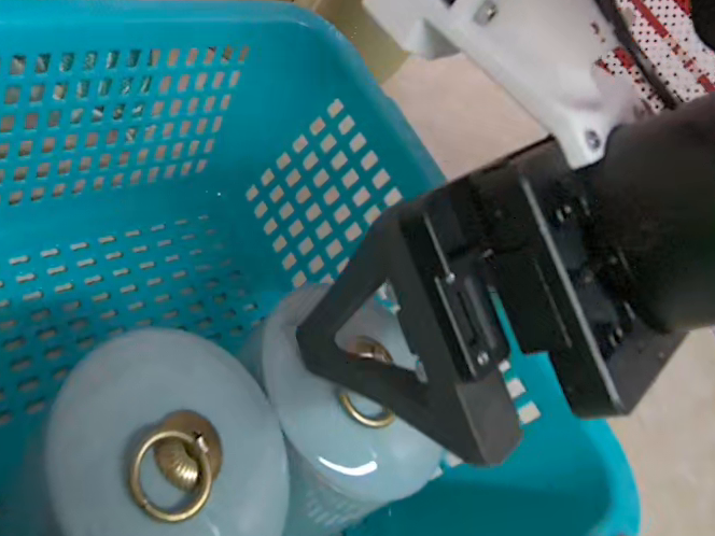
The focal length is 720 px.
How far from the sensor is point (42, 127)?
0.289 meters

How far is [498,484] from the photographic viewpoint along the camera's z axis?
0.340 m

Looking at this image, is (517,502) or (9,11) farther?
(517,502)

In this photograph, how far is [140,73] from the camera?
1.005 ft

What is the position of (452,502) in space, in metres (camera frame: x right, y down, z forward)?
(0.039, 0.095, 0.350)

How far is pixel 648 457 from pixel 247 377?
0.354m

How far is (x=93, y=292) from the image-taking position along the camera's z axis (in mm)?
331

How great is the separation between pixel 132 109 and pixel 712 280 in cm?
23.5

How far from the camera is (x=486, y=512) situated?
0.331 metres

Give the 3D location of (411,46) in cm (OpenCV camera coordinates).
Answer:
(1.7, -6.8, 23.5)

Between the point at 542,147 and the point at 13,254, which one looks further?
the point at 13,254

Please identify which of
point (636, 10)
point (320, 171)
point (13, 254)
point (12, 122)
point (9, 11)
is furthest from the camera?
point (636, 10)

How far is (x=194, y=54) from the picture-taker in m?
0.321

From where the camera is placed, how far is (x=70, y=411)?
0.207 metres

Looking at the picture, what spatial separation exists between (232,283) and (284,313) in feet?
0.371

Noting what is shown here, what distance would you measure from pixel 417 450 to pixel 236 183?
0.617 ft

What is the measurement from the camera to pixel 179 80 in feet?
1.067

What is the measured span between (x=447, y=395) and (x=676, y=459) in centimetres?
38.3

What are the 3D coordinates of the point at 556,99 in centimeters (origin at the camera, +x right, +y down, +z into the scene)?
(5.4, -4.5, 21.1)

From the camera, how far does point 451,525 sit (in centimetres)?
33.8

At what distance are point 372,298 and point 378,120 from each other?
5.26 inches

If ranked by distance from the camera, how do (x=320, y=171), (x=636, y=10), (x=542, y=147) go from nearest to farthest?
1. (x=542, y=147)
2. (x=320, y=171)
3. (x=636, y=10)
